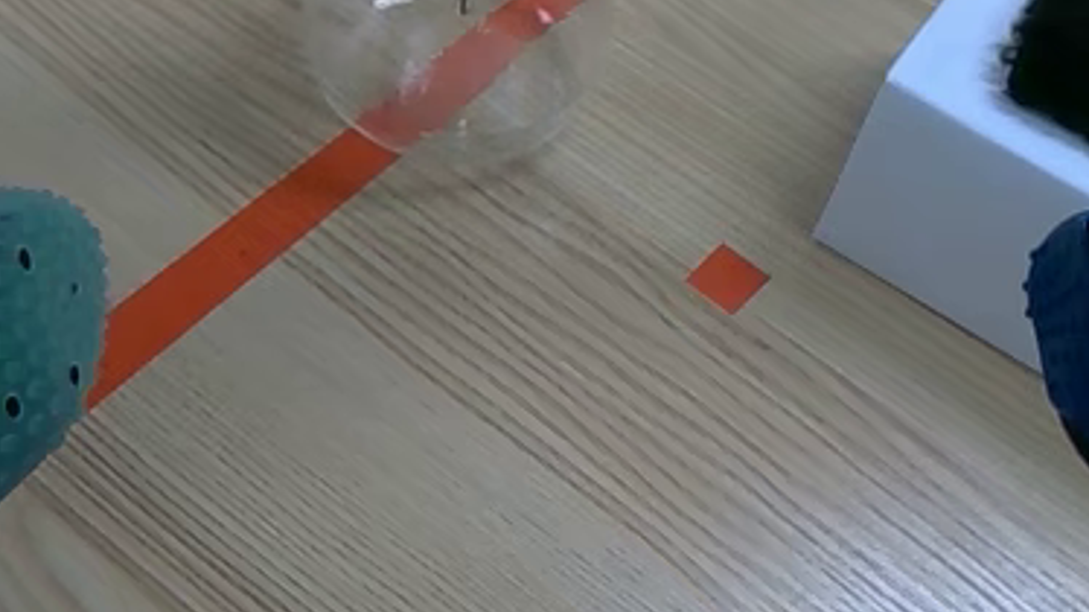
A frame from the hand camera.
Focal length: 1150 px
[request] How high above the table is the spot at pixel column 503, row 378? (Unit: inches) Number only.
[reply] 0.0
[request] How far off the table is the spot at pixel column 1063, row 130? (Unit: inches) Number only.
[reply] 3.1
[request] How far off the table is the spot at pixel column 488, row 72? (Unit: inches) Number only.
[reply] 1.9
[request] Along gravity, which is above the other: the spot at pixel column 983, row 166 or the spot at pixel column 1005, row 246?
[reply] spot at pixel column 983, row 166
